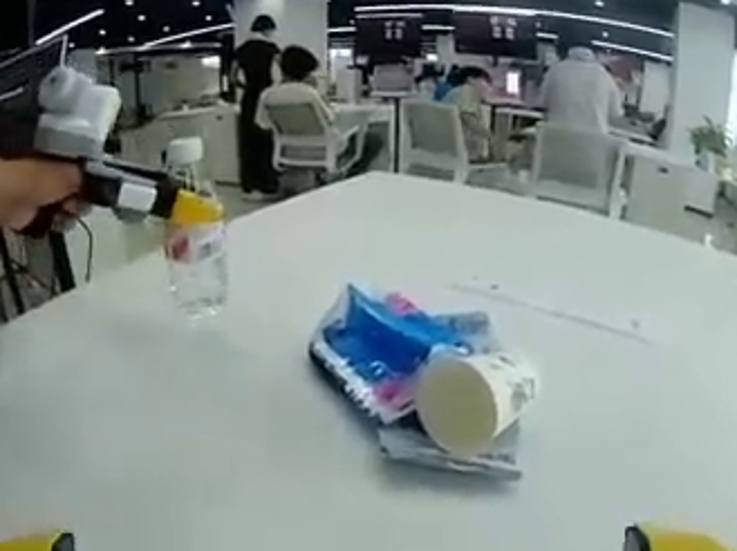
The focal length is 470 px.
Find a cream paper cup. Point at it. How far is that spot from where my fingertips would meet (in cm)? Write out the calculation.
Where the fingertips would meet: at (385, 528), depth ≈ 12.8 cm
Cream paper cup: at (476, 399), depth ≈ 30.7 cm
Forward = object depth − fingertip depth = 30.7 − 12.8 = 17.9 cm
Right of the fingertips ≈ 7.5 cm
Down from the fingertips ≈ -1.2 cm
Distance = √(forward² + right² + down²) = √(17.9² + 7.5² + (-1.2)²) = 19.4 cm
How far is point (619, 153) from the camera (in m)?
1.878
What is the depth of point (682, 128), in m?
3.909
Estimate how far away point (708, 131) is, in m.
2.417
